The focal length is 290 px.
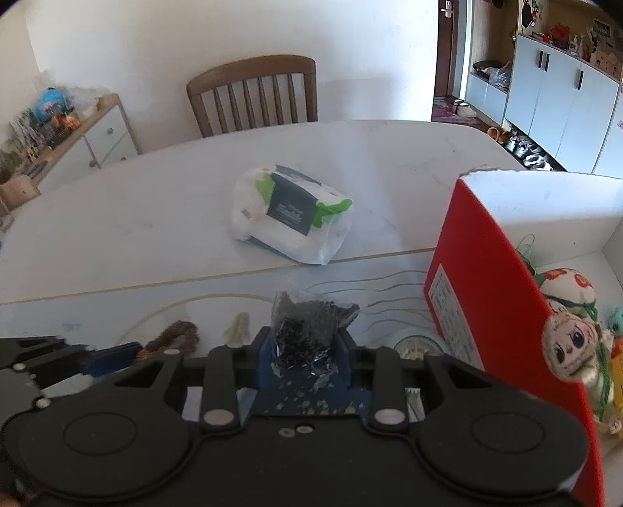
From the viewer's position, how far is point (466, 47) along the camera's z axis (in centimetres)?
182.1

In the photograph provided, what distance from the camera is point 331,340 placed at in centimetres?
13.2

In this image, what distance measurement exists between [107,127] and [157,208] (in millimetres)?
813

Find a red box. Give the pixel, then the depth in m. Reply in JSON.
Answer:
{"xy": [486, 304], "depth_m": 0.129}

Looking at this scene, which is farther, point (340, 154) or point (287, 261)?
point (340, 154)

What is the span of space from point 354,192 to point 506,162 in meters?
0.262

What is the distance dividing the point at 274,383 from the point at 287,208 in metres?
0.139

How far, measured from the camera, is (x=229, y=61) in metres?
0.839

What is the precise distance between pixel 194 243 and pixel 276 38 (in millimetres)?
936

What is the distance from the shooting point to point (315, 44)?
827mm

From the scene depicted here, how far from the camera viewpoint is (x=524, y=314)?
98 mm

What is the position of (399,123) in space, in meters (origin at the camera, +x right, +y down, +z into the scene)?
(0.153, -0.234, 0.419)

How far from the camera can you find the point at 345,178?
326 millimetres

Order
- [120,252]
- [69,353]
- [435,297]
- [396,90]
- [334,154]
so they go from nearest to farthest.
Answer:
[69,353], [435,297], [120,252], [334,154], [396,90]

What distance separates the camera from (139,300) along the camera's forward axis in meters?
0.241

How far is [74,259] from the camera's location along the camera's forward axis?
0.292 meters

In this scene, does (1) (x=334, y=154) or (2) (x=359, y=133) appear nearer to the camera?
(1) (x=334, y=154)

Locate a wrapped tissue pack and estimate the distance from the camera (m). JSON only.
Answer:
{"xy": [289, 218], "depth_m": 0.244}

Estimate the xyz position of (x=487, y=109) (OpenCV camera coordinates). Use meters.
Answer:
(1.649, -1.412, 1.967)
